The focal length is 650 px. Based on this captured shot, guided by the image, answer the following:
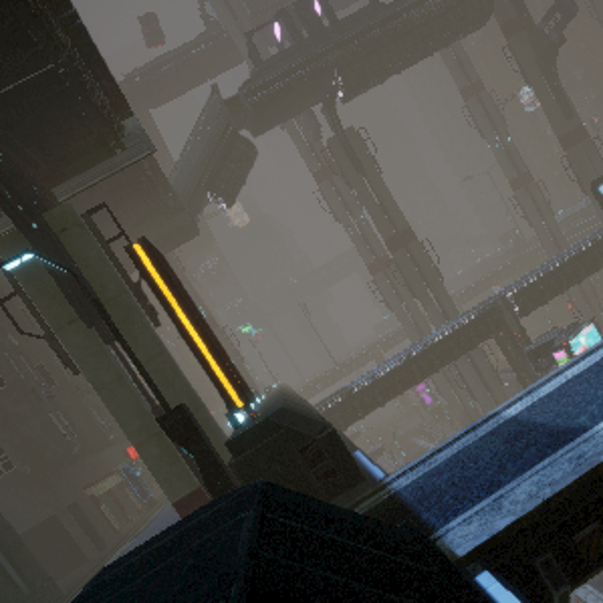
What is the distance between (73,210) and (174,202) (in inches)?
935

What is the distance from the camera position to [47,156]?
20629mm

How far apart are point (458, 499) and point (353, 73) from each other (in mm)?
40259

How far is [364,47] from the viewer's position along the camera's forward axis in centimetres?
4391

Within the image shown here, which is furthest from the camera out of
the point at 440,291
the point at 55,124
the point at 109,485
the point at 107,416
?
the point at 440,291

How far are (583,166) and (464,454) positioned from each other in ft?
150

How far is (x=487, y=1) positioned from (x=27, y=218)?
3752 cm

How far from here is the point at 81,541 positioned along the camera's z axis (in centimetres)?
2791

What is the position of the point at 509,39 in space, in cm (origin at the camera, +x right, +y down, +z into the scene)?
(1573, -1882, 5027)

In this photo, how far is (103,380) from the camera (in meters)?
18.0

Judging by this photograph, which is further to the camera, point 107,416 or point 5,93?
point 107,416

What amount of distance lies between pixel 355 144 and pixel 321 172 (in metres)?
10.7

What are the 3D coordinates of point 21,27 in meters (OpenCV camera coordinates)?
(-5.37, -5.20, 15.36)

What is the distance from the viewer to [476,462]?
8.65 meters

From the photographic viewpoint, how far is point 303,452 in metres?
11.9

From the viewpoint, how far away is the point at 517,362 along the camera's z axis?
3892 cm

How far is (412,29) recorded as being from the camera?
44747 mm

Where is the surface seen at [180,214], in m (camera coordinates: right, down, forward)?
(-6.94, -4.76, 42.93)

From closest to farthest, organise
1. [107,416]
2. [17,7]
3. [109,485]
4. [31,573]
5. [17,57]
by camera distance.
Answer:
[17,7], [17,57], [31,573], [109,485], [107,416]

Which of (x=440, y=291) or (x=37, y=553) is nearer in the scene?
(x=37, y=553)

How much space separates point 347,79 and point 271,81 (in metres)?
5.05

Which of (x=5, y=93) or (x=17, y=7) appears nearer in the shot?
(x=17, y=7)

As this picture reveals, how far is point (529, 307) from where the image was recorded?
37.7m
